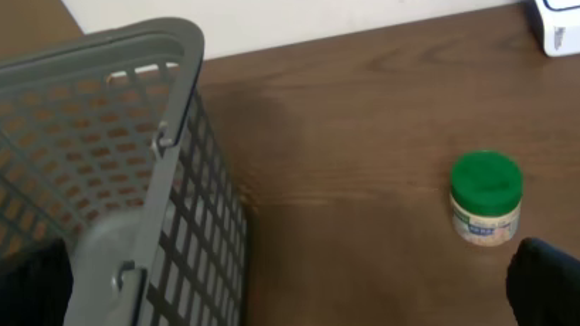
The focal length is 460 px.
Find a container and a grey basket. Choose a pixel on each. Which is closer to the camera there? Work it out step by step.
Container: pixel (485, 196), depth ≈ 43.4 cm
Grey basket: pixel (63, 148), depth ≈ 52.7 cm
Comparison: 43.4 < 52.7
Closer: container
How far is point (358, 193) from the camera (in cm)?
57.0
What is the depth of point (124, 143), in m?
0.52
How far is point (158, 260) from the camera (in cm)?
27.2
